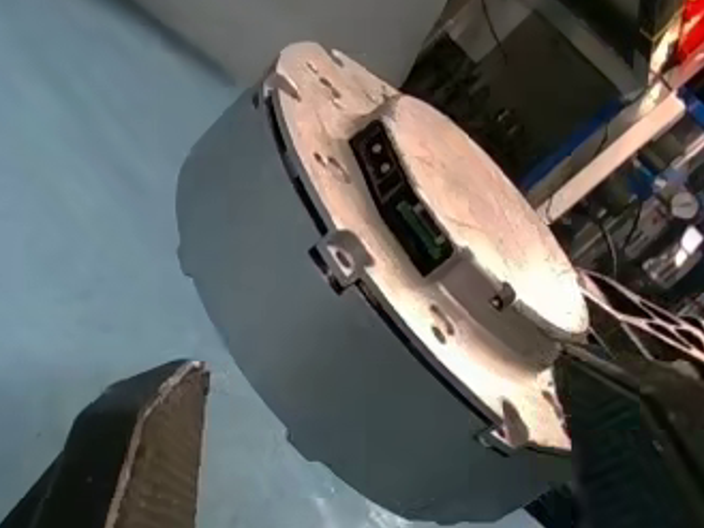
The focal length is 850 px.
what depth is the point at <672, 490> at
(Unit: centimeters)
About 7.4 cm
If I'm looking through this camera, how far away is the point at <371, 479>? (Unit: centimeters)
About 12.1 cm
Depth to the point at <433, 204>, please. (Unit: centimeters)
About 12.7 cm
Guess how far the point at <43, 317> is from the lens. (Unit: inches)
About 9.4 in
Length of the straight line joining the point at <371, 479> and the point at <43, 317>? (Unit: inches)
About 5.9 in
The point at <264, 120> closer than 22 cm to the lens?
Yes
